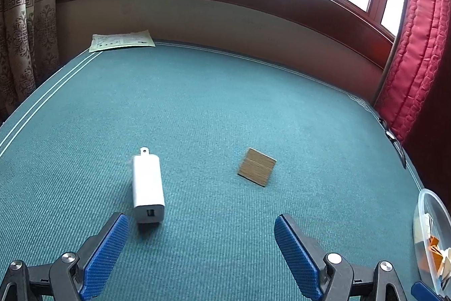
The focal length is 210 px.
[request] If every pixel's x is replaced by image width minus x, does the wooden wedge then sit to the right or left of the white charger?
[reply] Left.
[request] In Hebrew reading order, which of the white charger or the wooden wedge would be read last?
[reply] The white charger.
